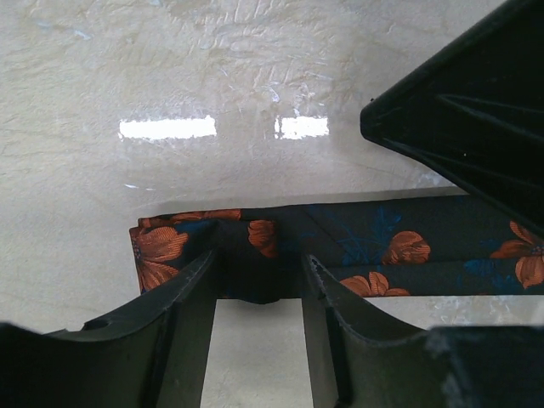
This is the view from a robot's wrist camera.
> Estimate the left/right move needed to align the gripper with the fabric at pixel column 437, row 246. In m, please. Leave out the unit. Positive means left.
-0.090
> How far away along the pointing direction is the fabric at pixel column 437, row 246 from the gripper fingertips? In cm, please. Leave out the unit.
1.6
